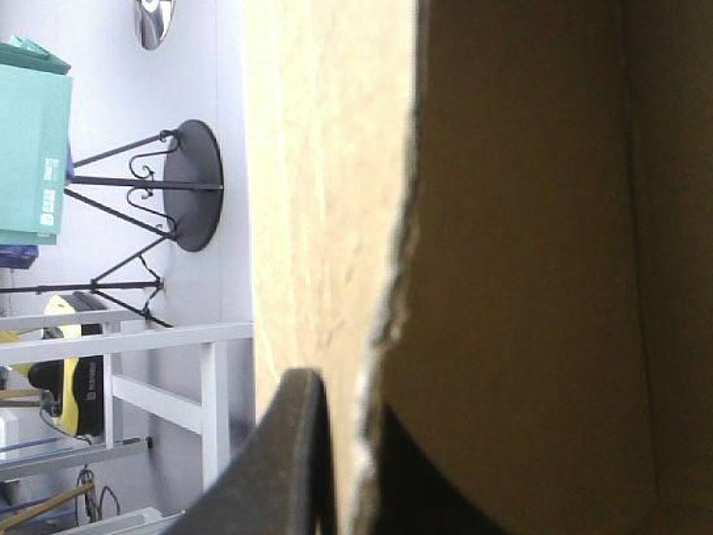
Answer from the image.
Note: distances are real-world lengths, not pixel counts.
The segment joining pixel (155, 273) and pixel (421, 513) has a length of 256 centimeters.
The 3D distance between pixel (108, 400) and pixel (104, 370) comes to 13 centimeters.
Measured from the camera, pixel (155, 273) is 251 centimeters away.
